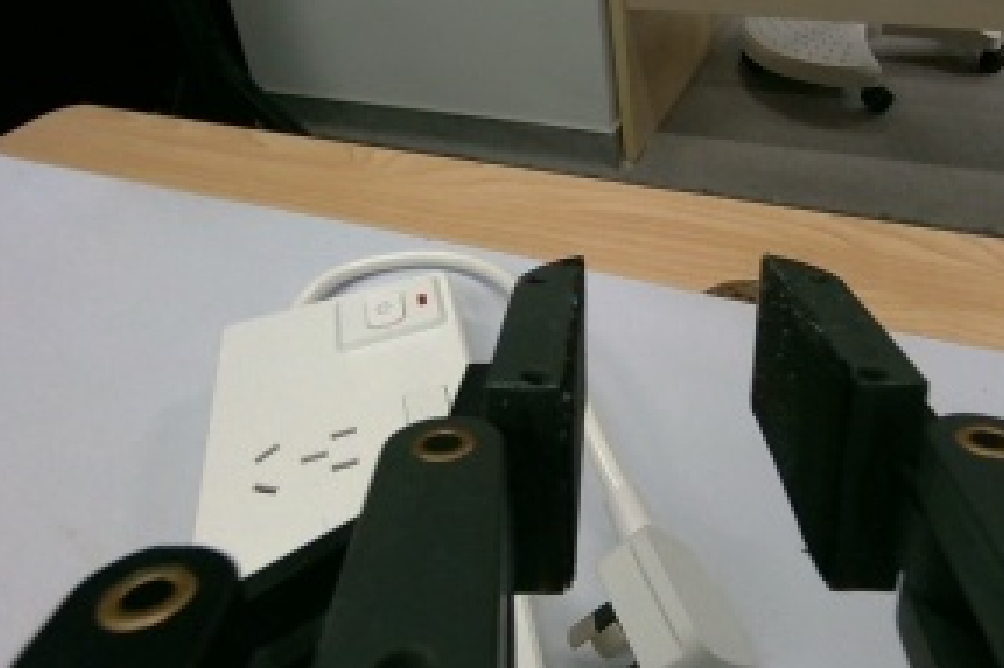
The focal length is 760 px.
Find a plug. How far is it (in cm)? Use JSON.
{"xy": [662, 620], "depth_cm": 17.1}
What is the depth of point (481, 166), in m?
0.443
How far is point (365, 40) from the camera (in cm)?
159.0
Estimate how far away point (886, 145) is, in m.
1.544
